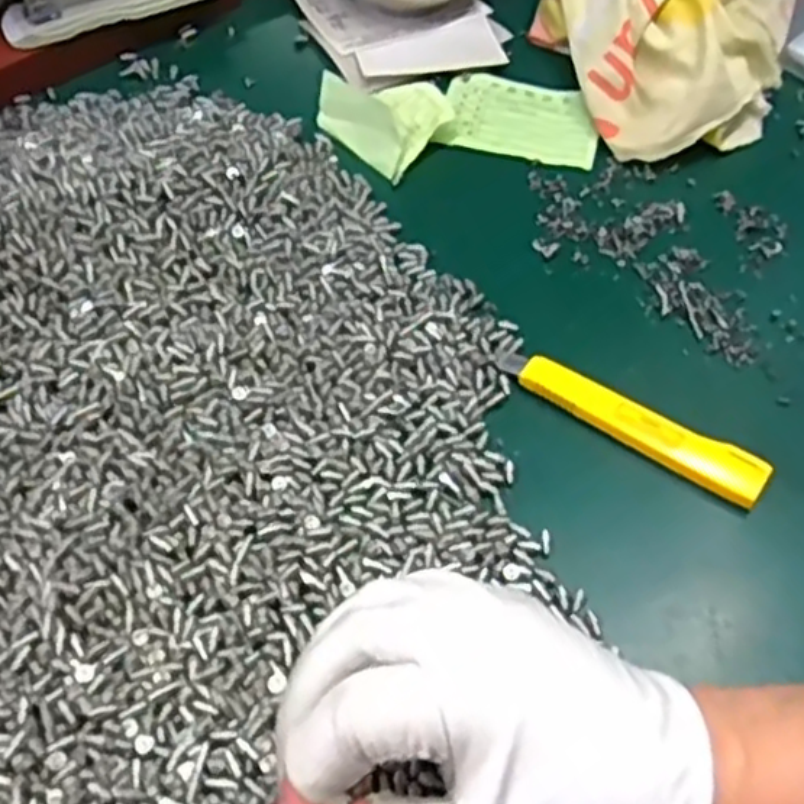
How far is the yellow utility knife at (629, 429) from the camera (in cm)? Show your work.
Edges: (498, 356), (765, 489)
True size across the view ≈ 13.2 cm
Size in pixels = √((765 - 498)² + (489 - 356)²) = 298 px
Focal length ≈ 920 px
Distance = focal length · true size / size in pixels = 920 · 13.2 / 298 = 40.8 cm
